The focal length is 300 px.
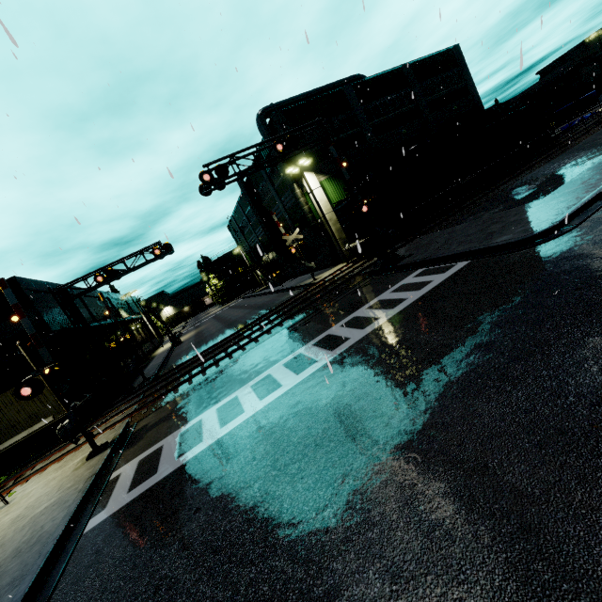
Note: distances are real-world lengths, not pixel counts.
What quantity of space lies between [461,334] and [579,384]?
9.28 ft

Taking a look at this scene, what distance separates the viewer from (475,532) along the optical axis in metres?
3.20

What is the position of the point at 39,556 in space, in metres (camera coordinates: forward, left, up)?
(6.75, 5.86, -5.73)

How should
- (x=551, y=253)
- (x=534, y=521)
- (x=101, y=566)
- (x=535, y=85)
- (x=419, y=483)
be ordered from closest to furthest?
(x=534, y=521)
(x=419, y=483)
(x=101, y=566)
(x=551, y=253)
(x=535, y=85)

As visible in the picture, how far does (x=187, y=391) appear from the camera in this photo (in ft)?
49.3

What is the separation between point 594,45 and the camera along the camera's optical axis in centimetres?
7862

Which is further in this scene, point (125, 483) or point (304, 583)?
point (125, 483)

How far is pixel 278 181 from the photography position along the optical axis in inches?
1305

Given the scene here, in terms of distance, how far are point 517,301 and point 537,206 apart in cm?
872

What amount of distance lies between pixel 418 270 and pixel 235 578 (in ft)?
42.8

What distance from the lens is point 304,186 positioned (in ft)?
95.8

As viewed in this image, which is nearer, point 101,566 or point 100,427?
point 101,566

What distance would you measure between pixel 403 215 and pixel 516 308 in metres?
20.1

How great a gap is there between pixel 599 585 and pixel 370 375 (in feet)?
16.5

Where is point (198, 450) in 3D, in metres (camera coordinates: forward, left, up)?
(8.35, 2.83, -4.14)

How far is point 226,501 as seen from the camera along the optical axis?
572cm

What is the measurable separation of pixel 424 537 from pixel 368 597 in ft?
2.81

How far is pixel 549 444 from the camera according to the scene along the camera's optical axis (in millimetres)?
3660

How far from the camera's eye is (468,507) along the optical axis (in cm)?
346

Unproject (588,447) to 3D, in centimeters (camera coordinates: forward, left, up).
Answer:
(341, -326, -166)

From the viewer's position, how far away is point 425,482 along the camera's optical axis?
159 inches

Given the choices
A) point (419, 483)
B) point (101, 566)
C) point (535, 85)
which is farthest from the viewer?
point (535, 85)

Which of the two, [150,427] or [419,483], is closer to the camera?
[419,483]
